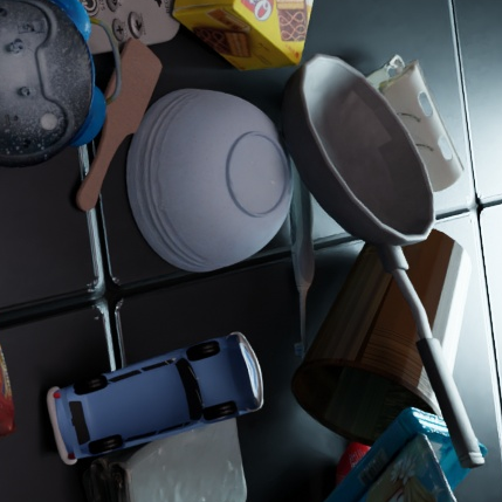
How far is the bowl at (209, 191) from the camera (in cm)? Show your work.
Opposite edges: (207, 89), (207, 272)
True size across the view ≈ 14.5 cm
Apparent size = 272 − 89 = 183 px
Focal length ≈ 1070 px
Distance from the camera = focal length × true size ÷ apparent size = 1070 × 14.5 ÷ 183 = 84.8 cm
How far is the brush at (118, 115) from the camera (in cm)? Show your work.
Opposite edges: (144, 43), (91, 210)
True size across the view ≈ 13.2 cm
Apparent size = √((144 − 91)² + (210 − 43)²) = 175 px
Distance from the camera = focal length × true size ÷ apparent size = 1070 × 13.2 ÷ 175 = 80.7 cm
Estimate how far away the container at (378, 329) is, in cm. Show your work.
Opposite edges: (450, 236), (341, 437)
True size across the view ≈ 20.2 cm
Apparent size = √((450 − 341)² + (437 − 236)²) = 229 px
Distance from the camera = focal length × true size ÷ apparent size = 1070 × 20.2 ÷ 229 = 94.4 cm
